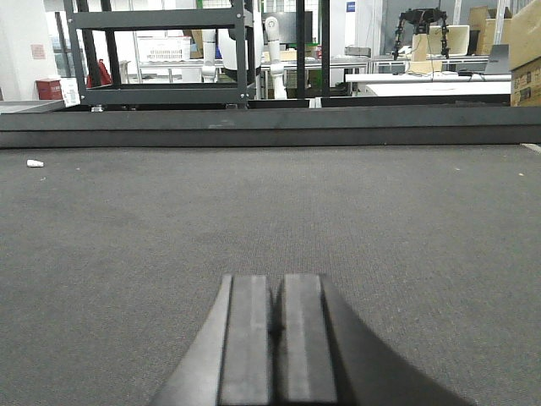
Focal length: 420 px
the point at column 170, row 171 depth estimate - 777 millimetres
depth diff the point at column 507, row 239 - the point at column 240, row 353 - 392 millimetres
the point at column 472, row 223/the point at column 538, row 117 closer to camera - the point at column 472, row 223
